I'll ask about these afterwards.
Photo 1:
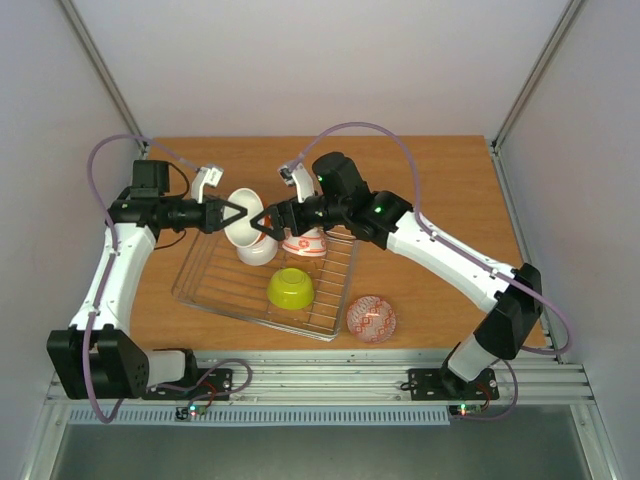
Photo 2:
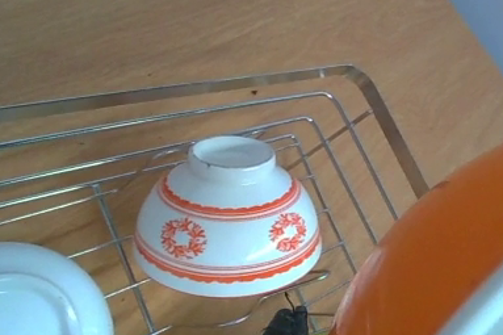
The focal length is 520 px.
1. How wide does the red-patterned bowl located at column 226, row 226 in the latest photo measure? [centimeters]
10.1 cm
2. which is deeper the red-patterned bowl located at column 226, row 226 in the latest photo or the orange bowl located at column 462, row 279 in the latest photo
the red-patterned bowl
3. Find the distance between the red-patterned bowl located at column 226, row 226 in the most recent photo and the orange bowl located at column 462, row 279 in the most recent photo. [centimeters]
21.8 cm
